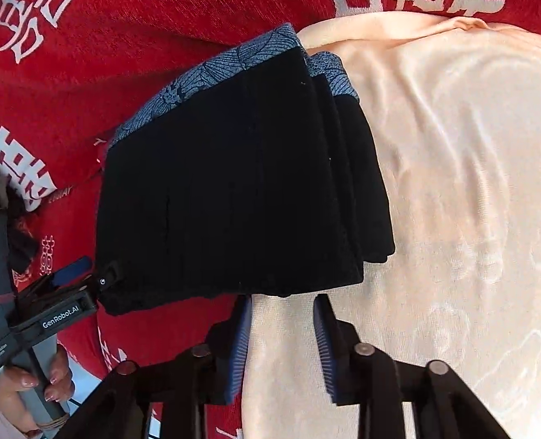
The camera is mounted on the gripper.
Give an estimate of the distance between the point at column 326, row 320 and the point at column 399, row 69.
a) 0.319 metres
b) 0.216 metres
b) 0.216 metres
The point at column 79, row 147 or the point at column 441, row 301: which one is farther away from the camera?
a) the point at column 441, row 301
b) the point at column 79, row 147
b) the point at column 79, row 147
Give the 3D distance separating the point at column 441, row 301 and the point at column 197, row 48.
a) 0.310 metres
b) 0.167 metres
a) 0.310 metres
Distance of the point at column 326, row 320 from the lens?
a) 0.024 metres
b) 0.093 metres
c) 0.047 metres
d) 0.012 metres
b) 0.093 metres
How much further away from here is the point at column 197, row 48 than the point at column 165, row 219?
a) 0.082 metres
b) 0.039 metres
b) 0.039 metres
